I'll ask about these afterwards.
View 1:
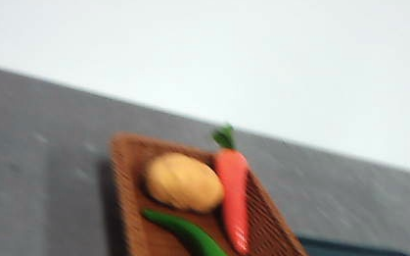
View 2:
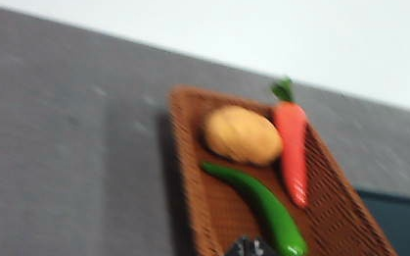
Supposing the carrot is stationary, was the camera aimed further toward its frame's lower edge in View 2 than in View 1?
Yes.
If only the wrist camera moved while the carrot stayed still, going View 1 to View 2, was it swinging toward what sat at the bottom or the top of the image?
The bottom.
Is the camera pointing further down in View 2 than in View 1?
Yes.
